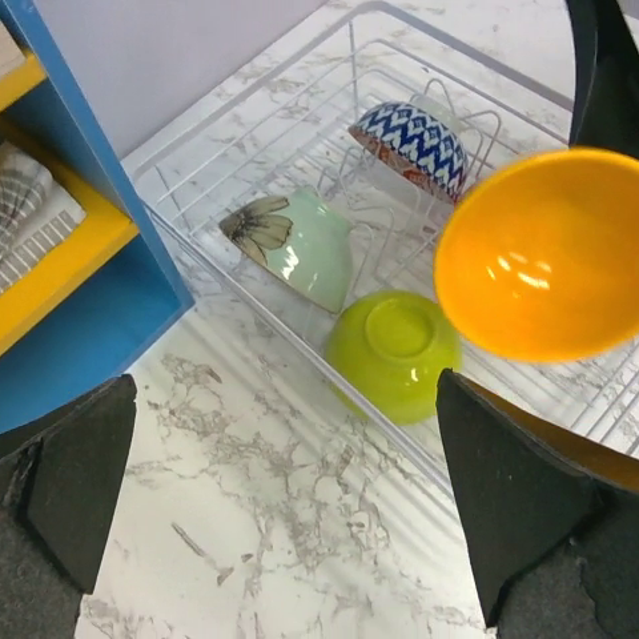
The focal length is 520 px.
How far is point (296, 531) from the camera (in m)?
0.404
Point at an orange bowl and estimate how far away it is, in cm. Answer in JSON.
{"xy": [551, 269], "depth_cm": 28.9}
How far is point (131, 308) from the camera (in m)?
0.489
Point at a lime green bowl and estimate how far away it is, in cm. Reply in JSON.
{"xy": [392, 345], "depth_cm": 37.5}
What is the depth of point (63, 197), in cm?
36.2
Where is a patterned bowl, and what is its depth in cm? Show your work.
Pixel: (397, 132)
Edges: (367, 112), (463, 176)
Span in pixels = √((463 − 367)² + (176 − 112)²) = 115 px
Physical span ≈ 9.6 cm
Depth = focal length × physical span / span in pixels = 520 × 9.6 / 115 = 43.4 cm
